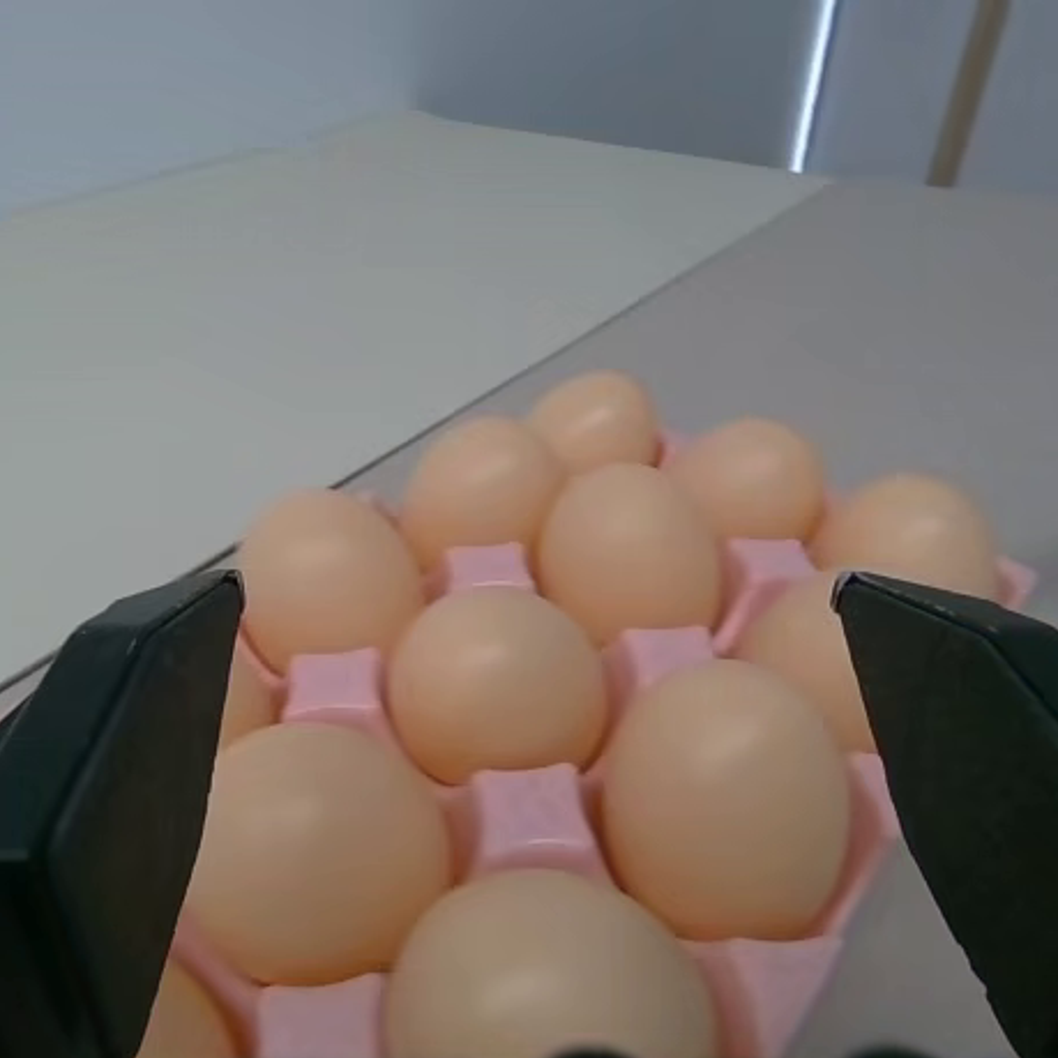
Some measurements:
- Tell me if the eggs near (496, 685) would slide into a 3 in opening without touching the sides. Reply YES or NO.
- YES.
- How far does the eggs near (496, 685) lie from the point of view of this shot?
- Around 6.1 in.
